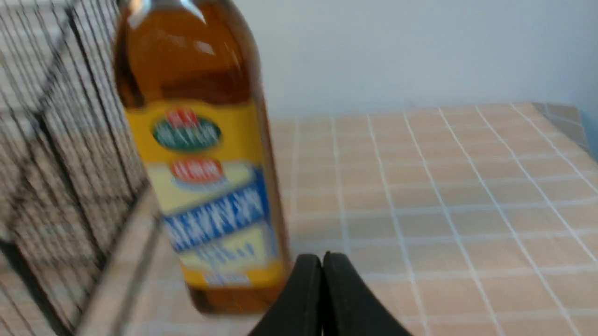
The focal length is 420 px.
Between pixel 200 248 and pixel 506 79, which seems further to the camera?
pixel 506 79

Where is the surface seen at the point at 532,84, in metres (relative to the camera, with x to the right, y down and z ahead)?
(0.311, -0.127, 0.590)

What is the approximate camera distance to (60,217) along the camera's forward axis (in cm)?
44.1

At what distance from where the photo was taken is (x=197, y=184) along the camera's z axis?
247 millimetres

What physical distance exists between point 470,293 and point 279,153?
282 millimetres

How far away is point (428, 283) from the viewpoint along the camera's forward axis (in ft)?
1.118

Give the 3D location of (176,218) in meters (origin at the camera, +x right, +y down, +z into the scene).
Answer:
(-0.081, 0.027, 0.263)

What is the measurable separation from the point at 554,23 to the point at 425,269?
40.3 cm

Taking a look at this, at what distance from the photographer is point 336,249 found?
0.380 m

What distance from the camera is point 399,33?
1.829 ft

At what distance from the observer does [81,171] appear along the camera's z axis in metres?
0.517

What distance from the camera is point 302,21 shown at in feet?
1.803

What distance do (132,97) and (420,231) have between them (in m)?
0.276

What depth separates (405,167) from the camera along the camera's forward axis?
481mm

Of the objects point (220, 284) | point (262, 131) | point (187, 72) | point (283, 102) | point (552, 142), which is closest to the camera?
point (187, 72)

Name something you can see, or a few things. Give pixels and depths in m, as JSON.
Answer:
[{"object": "tall bottle", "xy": [201, 154], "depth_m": 0.235}]

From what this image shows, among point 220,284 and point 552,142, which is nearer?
point 220,284

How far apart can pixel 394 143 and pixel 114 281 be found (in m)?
0.345
